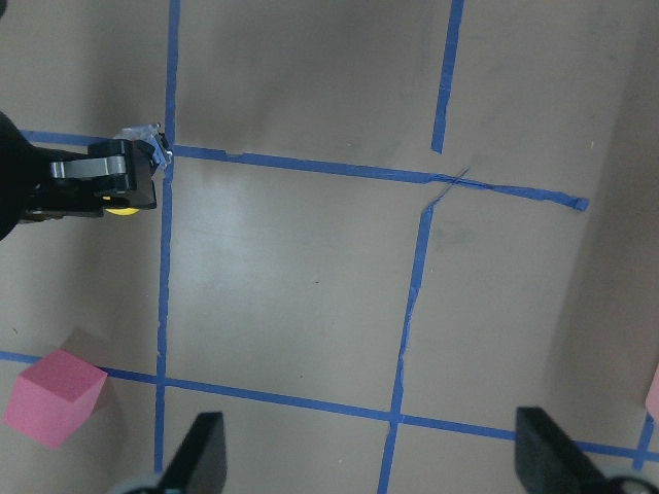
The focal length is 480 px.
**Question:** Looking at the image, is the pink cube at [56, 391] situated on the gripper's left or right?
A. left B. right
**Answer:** A

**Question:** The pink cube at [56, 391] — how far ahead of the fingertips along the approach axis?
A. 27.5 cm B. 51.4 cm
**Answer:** A

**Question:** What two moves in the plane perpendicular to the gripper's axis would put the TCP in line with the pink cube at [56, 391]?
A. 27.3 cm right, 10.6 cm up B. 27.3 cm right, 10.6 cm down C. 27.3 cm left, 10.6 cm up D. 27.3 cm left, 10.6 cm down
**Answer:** D

